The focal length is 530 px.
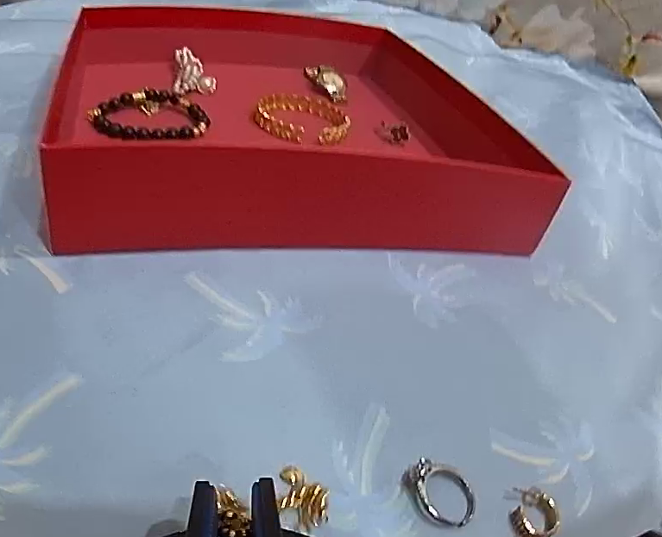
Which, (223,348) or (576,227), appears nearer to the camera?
(223,348)

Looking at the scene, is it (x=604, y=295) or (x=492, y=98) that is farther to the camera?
(x=492, y=98)

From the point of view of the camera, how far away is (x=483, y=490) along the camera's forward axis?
0.510 feet

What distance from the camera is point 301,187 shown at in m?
0.206

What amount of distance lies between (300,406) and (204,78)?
0.258 m

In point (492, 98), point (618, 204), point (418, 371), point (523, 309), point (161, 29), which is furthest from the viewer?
point (492, 98)

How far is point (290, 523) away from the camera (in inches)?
5.11

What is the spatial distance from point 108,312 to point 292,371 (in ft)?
0.222

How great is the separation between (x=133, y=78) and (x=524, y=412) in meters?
0.321

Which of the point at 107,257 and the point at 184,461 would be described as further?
the point at 107,257

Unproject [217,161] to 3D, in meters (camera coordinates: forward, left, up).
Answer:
(0.186, 0.040, 0.039)

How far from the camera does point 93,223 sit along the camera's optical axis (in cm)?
18.6

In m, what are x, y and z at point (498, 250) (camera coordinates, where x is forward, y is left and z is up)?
(0.267, -0.087, 0.011)

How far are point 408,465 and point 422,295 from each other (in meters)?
0.087

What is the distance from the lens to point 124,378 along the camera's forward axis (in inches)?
6.05

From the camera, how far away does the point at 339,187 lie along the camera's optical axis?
0.693ft

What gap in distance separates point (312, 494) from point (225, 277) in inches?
3.72

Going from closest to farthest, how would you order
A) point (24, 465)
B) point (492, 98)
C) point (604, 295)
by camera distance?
1. point (24, 465)
2. point (604, 295)
3. point (492, 98)

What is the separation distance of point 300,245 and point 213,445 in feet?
0.342

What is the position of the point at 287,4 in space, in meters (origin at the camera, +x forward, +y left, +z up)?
(0.495, 0.032, 0.271)

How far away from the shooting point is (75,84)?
277 millimetres

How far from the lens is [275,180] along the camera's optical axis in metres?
0.200

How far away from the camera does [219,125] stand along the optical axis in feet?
1.005
